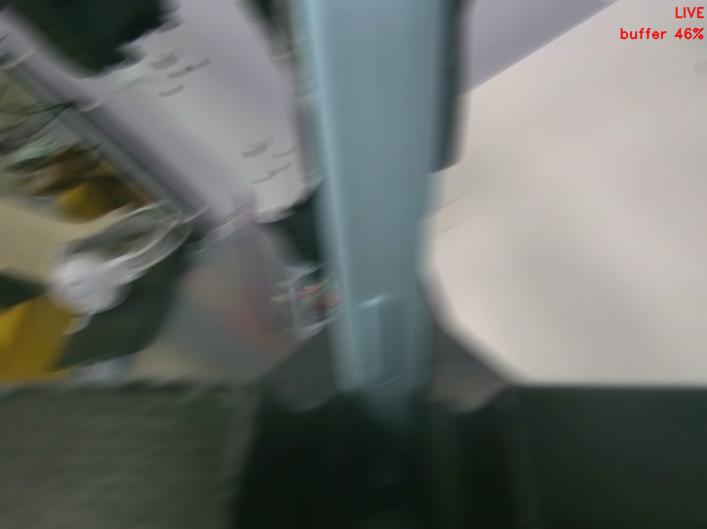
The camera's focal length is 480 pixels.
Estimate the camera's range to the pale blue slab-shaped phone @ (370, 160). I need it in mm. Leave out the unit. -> 58
